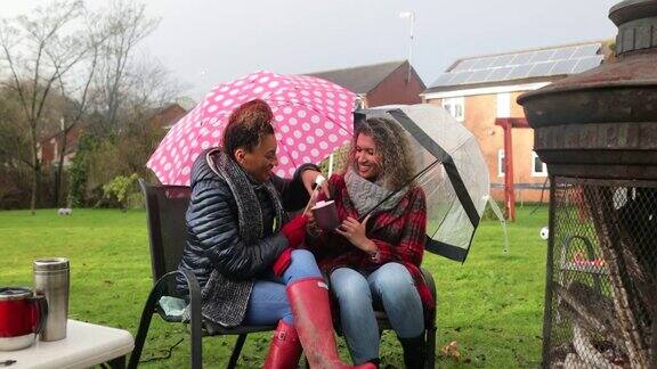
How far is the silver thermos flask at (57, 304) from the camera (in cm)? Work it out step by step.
Edge pixels: (51, 257), (51, 341)
Physical size ≈ 25.8 cm
Size in the image = 341 − 257 = 84 px
Focal length ≈ 620 px
Depth = focal length × physical size ÷ size in the image = 620 × 25.8 ÷ 84 = 190.4 cm
